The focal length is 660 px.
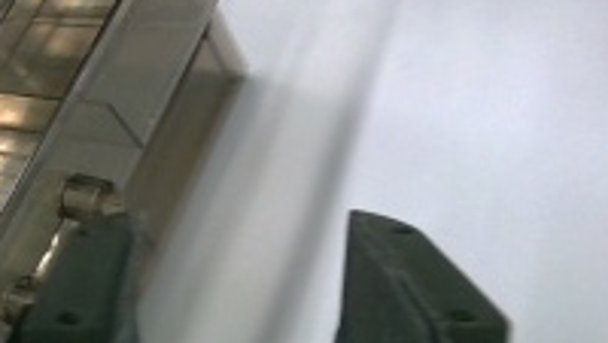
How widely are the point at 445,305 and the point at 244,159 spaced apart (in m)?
0.169

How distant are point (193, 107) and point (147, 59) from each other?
0.031 meters

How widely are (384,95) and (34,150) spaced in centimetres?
12.7

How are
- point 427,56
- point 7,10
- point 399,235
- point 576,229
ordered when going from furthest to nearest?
point 427,56 → point 576,229 → point 7,10 → point 399,235

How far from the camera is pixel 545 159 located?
0.712 feet

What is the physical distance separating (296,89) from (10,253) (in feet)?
0.424

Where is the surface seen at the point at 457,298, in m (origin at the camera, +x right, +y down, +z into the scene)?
(0.017, 0.015, 0.081)

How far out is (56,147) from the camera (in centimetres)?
17.3

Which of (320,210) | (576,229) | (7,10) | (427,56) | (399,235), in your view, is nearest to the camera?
(399,235)

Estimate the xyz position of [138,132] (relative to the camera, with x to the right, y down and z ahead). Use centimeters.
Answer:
(-5.3, -1.3, 20.6)

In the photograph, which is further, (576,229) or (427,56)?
(427,56)

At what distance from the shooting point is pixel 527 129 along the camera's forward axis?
224 mm

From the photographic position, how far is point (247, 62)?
269mm

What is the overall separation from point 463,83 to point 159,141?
0.342 feet

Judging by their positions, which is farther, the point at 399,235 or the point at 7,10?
the point at 7,10

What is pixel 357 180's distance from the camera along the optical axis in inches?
8.97

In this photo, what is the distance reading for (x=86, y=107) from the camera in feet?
0.600

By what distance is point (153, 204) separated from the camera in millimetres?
219

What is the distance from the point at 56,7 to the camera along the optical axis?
17.1 cm

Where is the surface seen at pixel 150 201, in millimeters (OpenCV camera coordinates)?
(-52, 10, 218)

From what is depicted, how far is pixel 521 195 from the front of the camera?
0.212 metres

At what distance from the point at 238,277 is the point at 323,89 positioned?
3.10 inches

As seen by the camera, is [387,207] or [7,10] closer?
[7,10]
